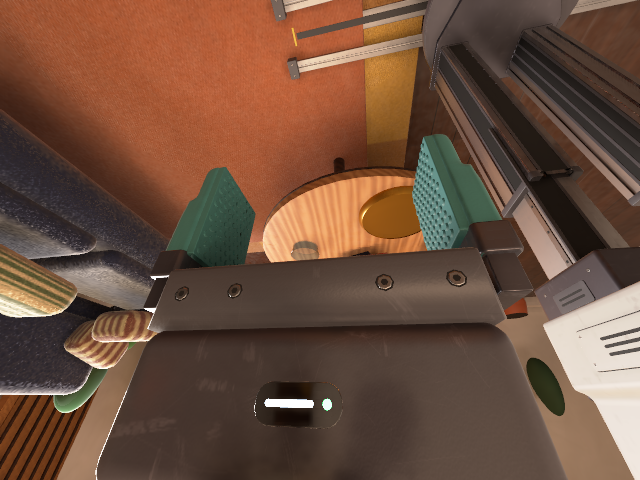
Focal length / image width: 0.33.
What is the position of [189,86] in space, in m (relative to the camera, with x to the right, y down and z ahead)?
(-0.616, -0.725, 1.110)

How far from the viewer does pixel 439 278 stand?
6.0 cm

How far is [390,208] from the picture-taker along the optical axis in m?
1.041

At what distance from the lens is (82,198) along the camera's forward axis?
1095mm

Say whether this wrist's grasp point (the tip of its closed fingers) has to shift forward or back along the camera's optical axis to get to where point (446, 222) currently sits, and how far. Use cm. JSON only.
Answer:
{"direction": "back", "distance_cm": 4.2}

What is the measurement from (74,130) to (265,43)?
1.210 m

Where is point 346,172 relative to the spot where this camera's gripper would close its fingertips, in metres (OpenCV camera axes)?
(0.107, -0.247, 0.842)

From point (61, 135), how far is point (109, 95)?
49.1 cm

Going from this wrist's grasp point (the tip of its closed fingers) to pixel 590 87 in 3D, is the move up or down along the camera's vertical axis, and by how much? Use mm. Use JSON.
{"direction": "up", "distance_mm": 327}

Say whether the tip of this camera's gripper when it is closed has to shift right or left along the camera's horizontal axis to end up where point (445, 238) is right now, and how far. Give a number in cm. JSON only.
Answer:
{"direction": "right", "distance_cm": 4.5}

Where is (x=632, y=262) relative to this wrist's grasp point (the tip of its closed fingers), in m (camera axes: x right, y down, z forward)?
(0.389, 0.060, 0.167)

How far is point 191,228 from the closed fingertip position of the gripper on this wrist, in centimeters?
6.9

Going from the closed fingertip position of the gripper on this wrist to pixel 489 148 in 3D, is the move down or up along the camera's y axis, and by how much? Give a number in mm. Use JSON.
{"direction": "up", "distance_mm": 187}

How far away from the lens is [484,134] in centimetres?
57.8

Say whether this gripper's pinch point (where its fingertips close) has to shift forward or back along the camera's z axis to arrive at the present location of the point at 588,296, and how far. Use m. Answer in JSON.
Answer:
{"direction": "forward", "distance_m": 0.196}

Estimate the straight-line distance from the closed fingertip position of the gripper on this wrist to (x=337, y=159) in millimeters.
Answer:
1367

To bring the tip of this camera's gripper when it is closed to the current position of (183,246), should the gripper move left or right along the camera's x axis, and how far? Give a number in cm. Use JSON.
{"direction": "left", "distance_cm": 5.6}

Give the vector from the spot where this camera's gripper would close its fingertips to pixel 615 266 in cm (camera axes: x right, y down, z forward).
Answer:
(36.9, 6.5, 16.8)

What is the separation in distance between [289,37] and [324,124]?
392mm

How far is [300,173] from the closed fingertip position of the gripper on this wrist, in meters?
1.464
